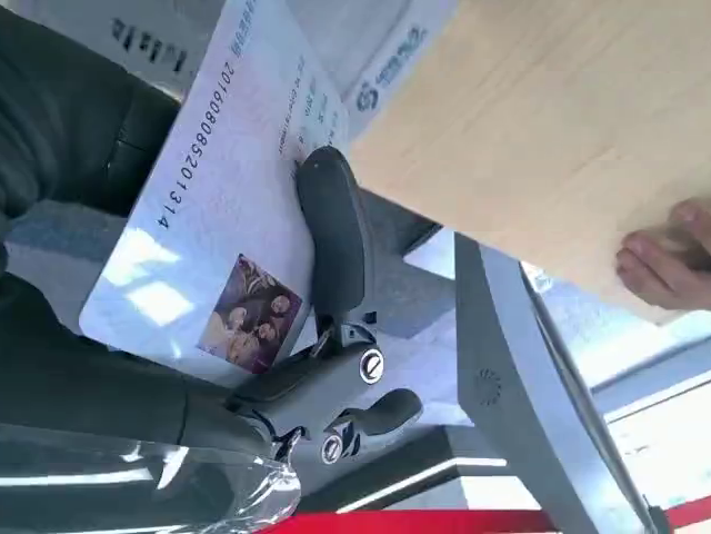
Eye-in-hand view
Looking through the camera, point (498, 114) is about 9in away.
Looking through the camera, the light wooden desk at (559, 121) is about 10in away.
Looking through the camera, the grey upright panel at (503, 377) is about 49in away.
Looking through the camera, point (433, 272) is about 69in away.
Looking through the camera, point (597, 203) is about 12in away.
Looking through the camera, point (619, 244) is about 14in away.
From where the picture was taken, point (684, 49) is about 9in away.
